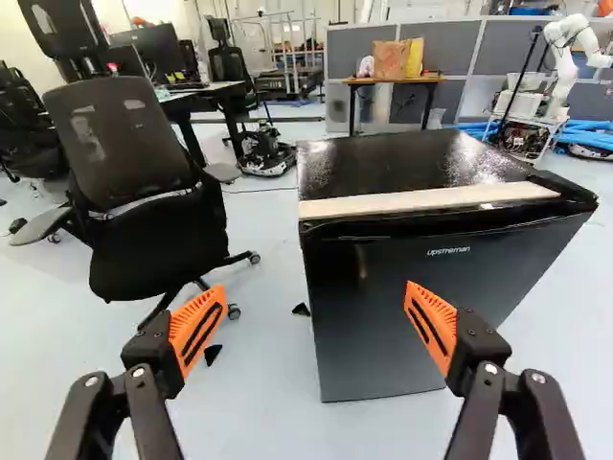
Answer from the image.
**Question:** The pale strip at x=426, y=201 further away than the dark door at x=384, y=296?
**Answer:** no

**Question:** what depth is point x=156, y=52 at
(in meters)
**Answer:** roughly 1.611 meters

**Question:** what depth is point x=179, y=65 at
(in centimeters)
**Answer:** roughly 174.9 centimeters

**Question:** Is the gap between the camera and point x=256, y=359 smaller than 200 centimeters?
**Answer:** yes

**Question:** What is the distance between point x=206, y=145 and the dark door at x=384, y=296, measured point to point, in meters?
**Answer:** roughly 3.492 meters

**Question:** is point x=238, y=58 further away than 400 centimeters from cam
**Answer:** no

